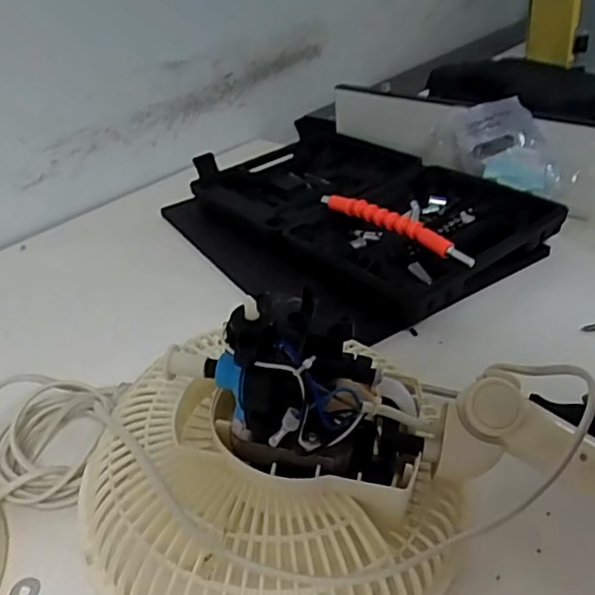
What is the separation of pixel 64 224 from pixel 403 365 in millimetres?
430

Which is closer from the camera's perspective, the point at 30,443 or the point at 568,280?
the point at 30,443

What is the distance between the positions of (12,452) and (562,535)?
1.044ft

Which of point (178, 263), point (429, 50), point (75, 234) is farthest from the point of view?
point (429, 50)

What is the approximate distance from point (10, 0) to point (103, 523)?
561 millimetres

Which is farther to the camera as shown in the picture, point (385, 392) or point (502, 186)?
point (502, 186)

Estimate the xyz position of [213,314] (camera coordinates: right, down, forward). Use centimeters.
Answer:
(-7.5, 1.5, 52.5)

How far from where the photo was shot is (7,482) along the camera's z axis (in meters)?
0.350

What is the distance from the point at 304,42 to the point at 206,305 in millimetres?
550

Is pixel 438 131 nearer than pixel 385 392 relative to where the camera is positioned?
No

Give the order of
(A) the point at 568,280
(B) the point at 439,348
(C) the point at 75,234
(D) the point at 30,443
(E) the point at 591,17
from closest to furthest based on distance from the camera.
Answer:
1. (D) the point at 30,443
2. (B) the point at 439,348
3. (A) the point at 568,280
4. (C) the point at 75,234
5. (E) the point at 591,17

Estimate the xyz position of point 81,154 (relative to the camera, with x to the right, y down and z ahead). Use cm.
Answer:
(-25.5, -16.9, 69.3)

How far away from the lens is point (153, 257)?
59.4cm

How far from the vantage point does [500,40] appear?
1329 millimetres

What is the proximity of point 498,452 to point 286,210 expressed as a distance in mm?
374

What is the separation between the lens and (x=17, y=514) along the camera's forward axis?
13.93 inches

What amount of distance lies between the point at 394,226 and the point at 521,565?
0.293 metres

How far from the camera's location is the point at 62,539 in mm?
340

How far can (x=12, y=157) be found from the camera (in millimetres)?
642

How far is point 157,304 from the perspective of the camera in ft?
1.780

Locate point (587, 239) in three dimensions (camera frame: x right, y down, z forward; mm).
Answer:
(268, -53, 543)

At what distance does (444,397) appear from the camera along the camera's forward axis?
0.396 meters

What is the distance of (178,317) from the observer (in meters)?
0.531
